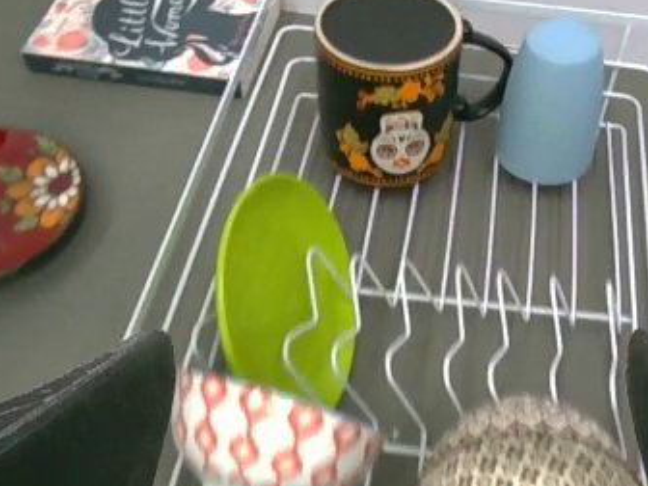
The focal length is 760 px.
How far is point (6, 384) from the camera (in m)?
0.49
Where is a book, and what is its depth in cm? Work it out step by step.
Pixel: (151, 20)
Endpoints: (46, 12), (245, 38)
Size in pixels = √((245 − 46)² + (38 − 12)²) = 201 px
Actual size ≈ 18.4 cm
Distance from the camera = focal length × actual size / size in pixels = 760 × 18.4 / 201 = 69.6 cm
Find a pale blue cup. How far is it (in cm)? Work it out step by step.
Pixel: (554, 99)
Endpoints: (541, 183), (564, 19)
Size in pixels = √((564 − 541)² + (183 − 19)²) = 166 px
Actual size ≈ 12.4 cm
Distance from the camera = focal length × actual size / size in pixels = 760 × 12.4 / 166 = 56.8 cm
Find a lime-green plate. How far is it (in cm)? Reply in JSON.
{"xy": [286, 284], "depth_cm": 44.0}
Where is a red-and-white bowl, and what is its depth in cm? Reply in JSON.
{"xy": [276, 440], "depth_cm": 35.0}
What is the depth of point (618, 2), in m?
0.66
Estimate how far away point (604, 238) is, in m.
0.58
